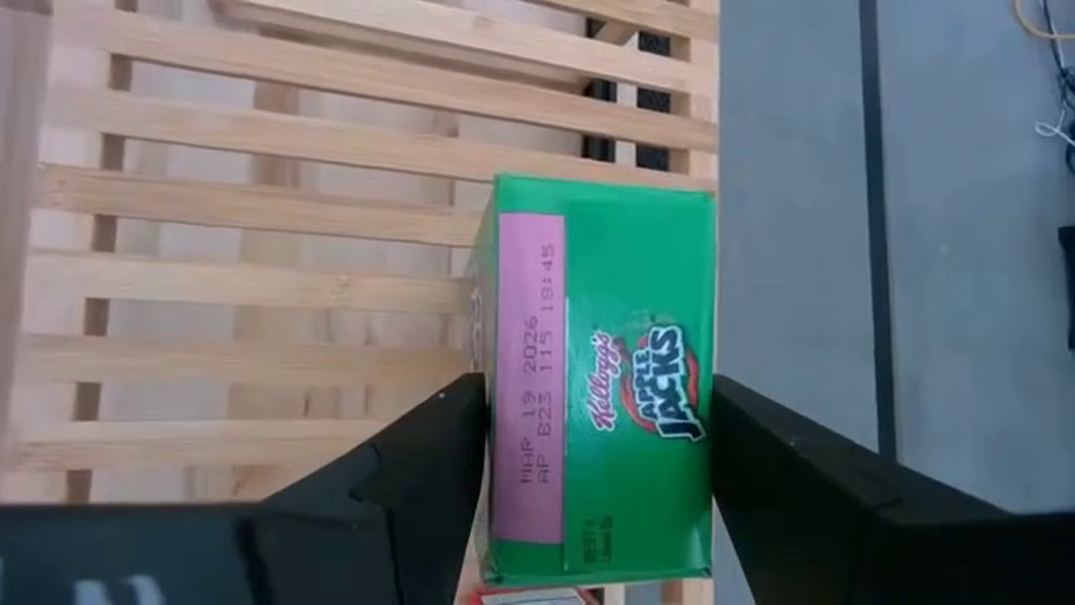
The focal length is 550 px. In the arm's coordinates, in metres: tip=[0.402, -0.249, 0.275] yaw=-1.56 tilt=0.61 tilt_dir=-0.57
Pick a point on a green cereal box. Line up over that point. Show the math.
Green cereal box: pixel (598, 378)
Going straight down, the gripper lands at: (597, 399)
Offset right in the picture ≈ -0.007 m
Offset up in the picture ≈ 0.004 m
Picture right, in the arm's axes = (cos(yaw), sin(yaw)) = (cos(-1.56), sin(-1.56)) = (0.011, -1.000)
Picture up, in the arm's axes = (-sin(yaw), cos(yaw)) = (1.000, 0.011)
Move = offset right × picture right + offset up × picture up = -0.007 × (0.011, -1.000) + 0.004 × (1.000, 0.011) = (0.004, 0.007) m
New position = tip + move = (0.402, -0.249) + (0.004, 0.007) = (0.406, -0.242) m
Length of the move = √(0.004² + 0.007²) = 0.008 m
Already lined up (within 0.02 m)? 0.008 < 0.02, so yes
